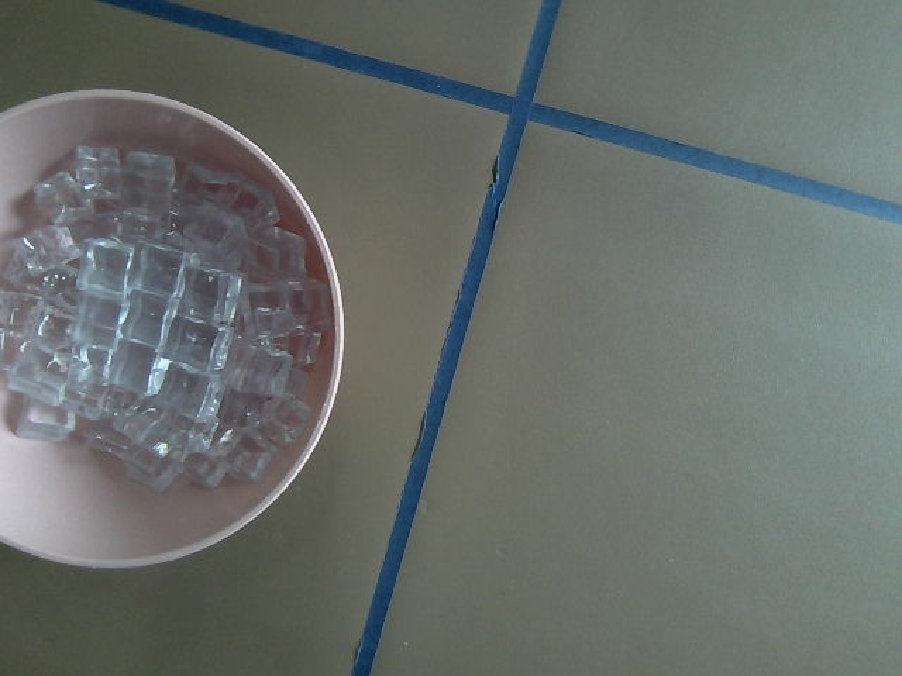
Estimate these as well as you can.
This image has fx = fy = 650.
[INFO] true width of the ice seen at <48, 423>: 1.8 cm.
